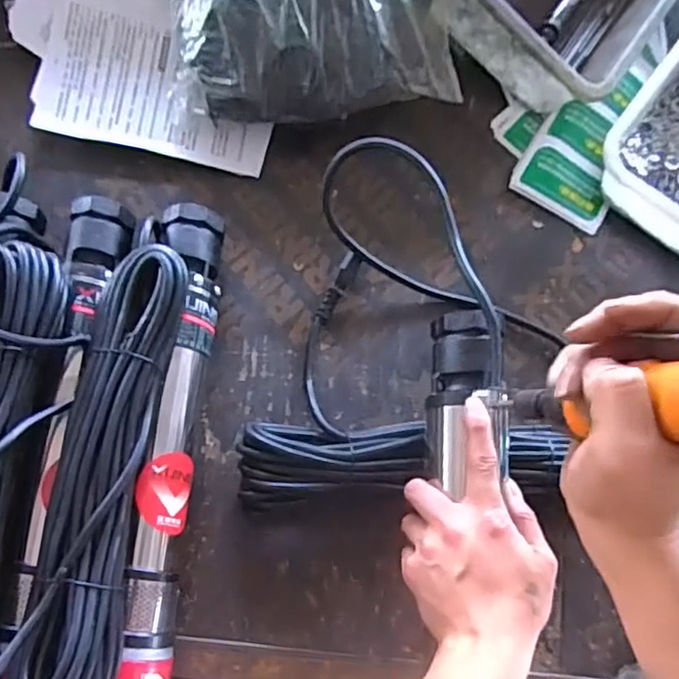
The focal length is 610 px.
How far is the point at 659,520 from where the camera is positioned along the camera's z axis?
307 millimetres

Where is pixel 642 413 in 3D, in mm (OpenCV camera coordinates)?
(130, 36, 282)

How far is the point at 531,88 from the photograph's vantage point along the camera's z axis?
663mm

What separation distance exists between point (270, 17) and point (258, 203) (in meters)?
0.15

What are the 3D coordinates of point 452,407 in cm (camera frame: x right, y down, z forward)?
(8.5, 5.7, 48.6)

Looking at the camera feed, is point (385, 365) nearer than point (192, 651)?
No

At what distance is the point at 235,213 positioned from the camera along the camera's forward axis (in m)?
0.60

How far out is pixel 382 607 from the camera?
0.50 m

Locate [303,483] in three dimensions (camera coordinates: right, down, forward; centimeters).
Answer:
(-3.1, 12.4, 49.8)

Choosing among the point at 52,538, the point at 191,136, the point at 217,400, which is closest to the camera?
the point at 52,538

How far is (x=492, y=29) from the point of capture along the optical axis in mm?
649

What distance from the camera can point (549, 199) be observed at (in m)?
0.66

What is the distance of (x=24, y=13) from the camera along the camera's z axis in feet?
2.03

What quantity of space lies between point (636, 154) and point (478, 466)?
39.2 cm

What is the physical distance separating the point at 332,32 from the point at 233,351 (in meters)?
0.29

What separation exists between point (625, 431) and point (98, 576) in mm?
326

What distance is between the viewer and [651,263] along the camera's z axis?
2.133 feet

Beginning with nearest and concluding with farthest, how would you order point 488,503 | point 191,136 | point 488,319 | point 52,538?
point 52,538, point 488,503, point 488,319, point 191,136

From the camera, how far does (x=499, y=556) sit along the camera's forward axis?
1.333ft

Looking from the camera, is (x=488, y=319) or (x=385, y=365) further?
(x=385, y=365)

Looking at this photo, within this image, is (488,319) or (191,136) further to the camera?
(191,136)

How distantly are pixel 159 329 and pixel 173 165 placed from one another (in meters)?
0.23

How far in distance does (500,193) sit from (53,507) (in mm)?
511
